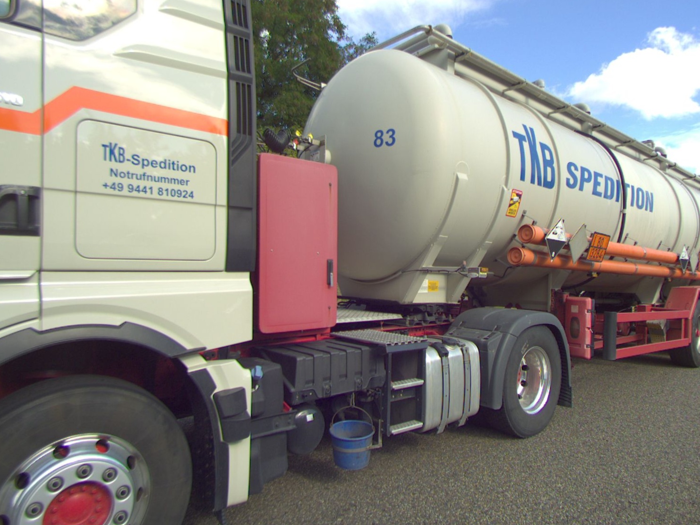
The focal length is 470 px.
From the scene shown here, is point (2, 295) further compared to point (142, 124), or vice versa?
point (142, 124)

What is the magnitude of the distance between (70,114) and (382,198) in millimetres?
2413

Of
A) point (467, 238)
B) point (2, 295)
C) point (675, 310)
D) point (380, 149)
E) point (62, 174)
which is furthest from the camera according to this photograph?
point (675, 310)

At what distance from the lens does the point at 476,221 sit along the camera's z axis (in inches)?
165

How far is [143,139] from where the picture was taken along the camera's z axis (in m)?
2.15

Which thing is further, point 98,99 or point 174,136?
point 174,136

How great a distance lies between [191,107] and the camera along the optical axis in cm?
230

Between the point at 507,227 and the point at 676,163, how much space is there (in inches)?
227

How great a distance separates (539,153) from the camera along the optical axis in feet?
14.9

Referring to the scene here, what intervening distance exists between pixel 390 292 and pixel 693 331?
5.29 m

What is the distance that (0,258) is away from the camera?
6.04 ft

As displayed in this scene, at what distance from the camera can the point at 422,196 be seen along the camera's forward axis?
12.4ft

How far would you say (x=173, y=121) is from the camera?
2.24 m

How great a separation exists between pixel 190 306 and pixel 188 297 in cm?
4

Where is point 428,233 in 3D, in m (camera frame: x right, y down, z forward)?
(0.66, -0.23, 3.92)

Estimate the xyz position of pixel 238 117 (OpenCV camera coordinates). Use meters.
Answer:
(-0.58, -0.73, 2.49)

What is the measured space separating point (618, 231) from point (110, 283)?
5.81 m

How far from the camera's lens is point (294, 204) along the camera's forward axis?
301 cm

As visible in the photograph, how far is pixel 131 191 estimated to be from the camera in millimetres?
2125

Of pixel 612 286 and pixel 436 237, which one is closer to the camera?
pixel 436 237

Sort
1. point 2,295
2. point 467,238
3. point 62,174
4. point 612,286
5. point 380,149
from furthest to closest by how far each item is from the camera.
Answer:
point 612,286 → point 467,238 → point 380,149 → point 62,174 → point 2,295

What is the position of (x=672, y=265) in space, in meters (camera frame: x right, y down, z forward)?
(5.29, 0.04, 7.54)

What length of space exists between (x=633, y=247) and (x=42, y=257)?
590 cm
